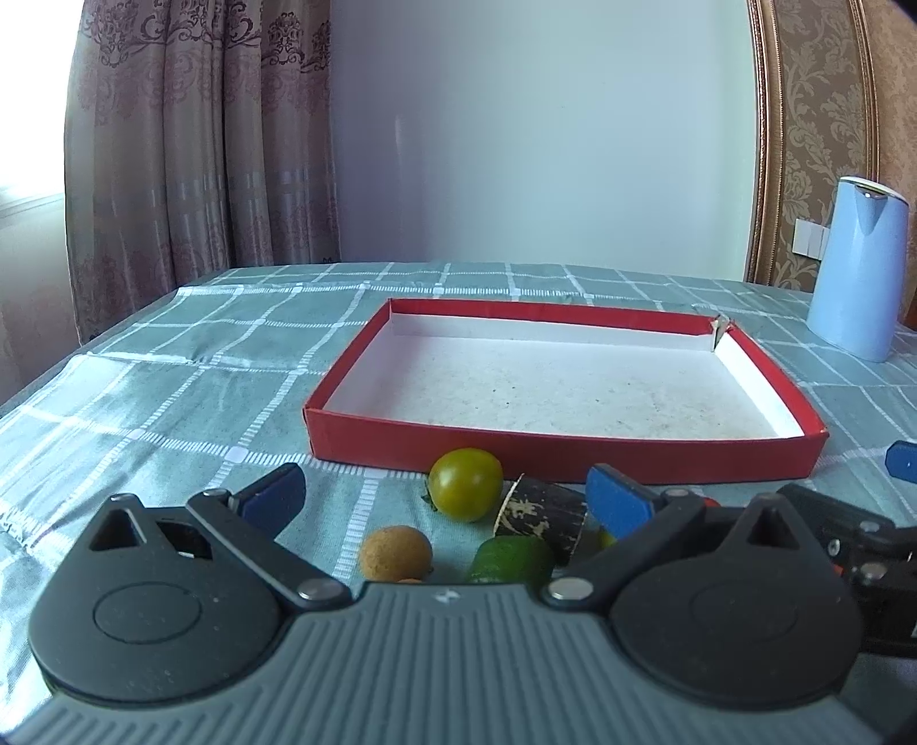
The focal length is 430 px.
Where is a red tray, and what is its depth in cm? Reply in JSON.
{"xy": [573, 456], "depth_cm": 20.3}
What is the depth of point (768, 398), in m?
0.261
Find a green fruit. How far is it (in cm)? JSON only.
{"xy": [510, 560], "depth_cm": 14.0}
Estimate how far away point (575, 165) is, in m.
1.023
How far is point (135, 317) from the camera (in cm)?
47.2
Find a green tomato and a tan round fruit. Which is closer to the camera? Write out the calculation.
Green tomato: pixel (466, 485), depth: about 18.3 cm
Tan round fruit: pixel (396, 553), depth: about 15.1 cm
Depths: 15.1 < 18.3
Answer: tan round fruit
